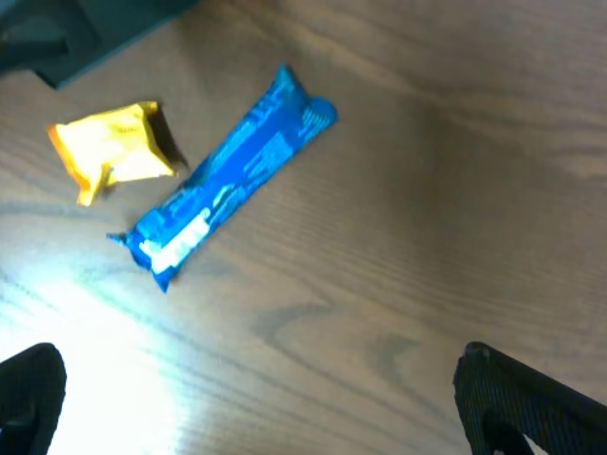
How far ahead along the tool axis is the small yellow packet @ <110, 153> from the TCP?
21.0 cm
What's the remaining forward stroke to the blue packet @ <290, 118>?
21.6 cm
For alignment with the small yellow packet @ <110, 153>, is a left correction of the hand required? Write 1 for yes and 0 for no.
1
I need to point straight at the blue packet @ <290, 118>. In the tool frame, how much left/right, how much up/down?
right: 2.3 cm, up: 2.1 cm
